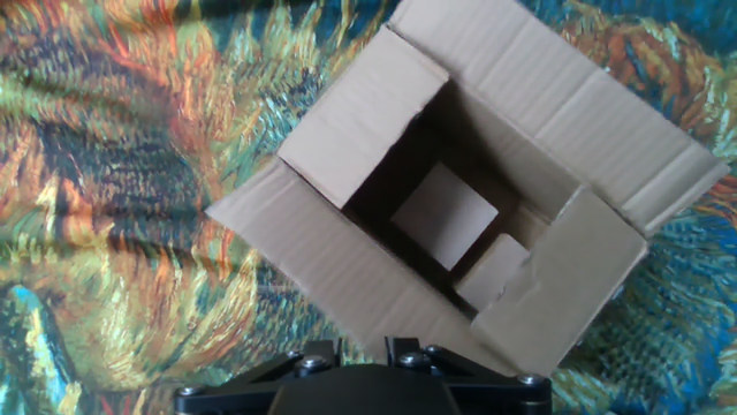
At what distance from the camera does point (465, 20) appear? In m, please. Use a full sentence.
In camera coordinates, point (465, 20) has a depth of 0.316 metres.

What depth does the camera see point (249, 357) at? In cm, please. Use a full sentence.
Along the camera's viewing axis, point (249, 357) is 46.6 centimetres out.

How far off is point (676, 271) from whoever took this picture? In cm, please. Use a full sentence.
Point (676, 271) sits 44.0 centimetres from the camera.

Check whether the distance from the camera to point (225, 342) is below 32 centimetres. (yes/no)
No

